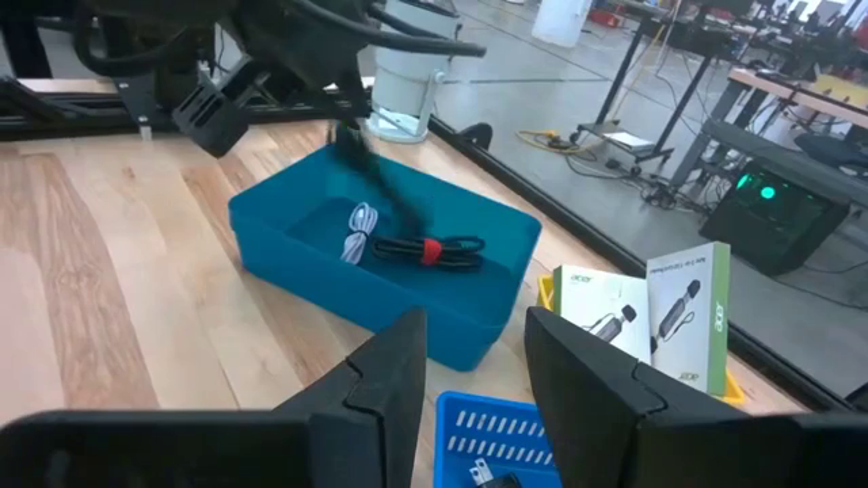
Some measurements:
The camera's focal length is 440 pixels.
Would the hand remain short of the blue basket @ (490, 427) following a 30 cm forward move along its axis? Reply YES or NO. NO
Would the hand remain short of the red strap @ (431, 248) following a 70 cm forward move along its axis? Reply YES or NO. NO
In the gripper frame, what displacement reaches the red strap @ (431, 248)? 1.5 cm to the left, 10.2 cm down, 32.3 cm forward
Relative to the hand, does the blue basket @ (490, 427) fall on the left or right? right
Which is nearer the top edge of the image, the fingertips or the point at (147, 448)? the fingertips
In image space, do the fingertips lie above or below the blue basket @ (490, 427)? above
